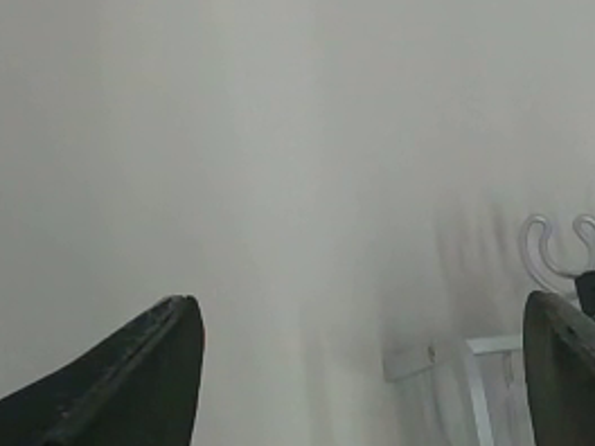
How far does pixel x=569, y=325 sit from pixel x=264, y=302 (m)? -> 0.309
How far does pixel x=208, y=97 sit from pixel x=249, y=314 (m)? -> 0.113
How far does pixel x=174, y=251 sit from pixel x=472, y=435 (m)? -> 0.166
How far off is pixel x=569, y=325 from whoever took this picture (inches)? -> 4.9
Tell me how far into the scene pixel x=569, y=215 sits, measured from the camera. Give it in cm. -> 47.6
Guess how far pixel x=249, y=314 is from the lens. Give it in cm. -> 42.5
